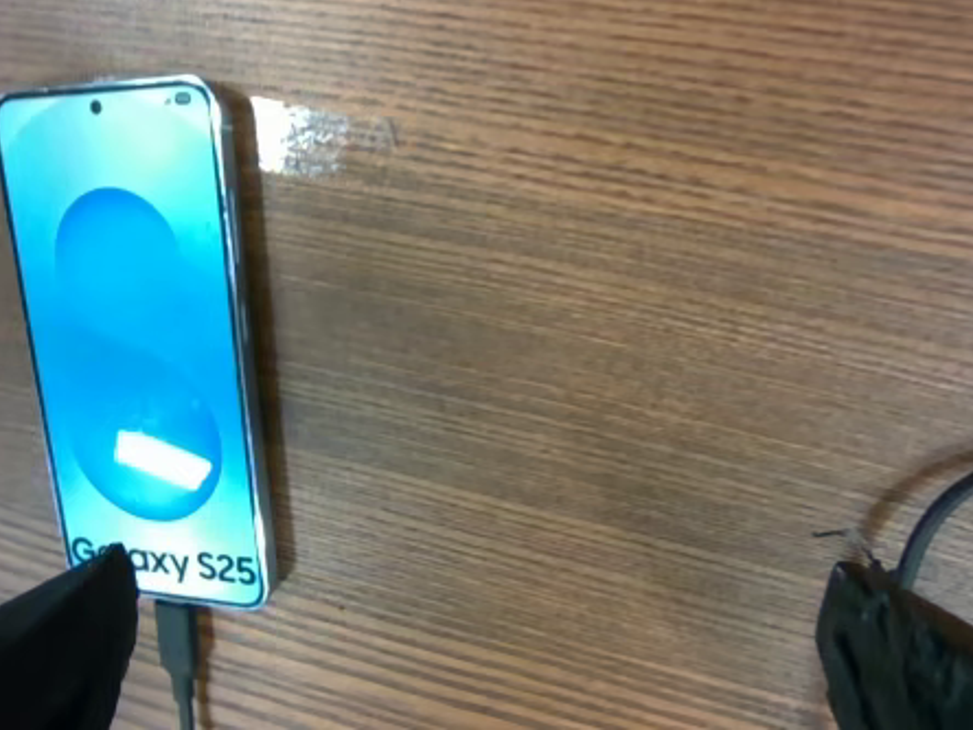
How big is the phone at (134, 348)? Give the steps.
Physical size ≈ 14.5 cm
Edges: (107, 81), (161, 598)
Size in pixels = sqrt((161 - 107)^2 + (598 - 81)^2) = 520 px
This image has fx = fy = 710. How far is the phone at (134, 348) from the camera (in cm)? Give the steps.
Depth = focal length * physical size / size in pixels = 710 * 14.5 / 520 = 19.8 cm
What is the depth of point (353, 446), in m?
0.195
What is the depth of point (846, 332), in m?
0.163
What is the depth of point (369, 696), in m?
0.212
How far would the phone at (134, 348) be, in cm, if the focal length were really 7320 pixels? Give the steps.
Depth = focal length * physical size / size in pixels = 7320 * 14.5 / 520 = 204.1 cm
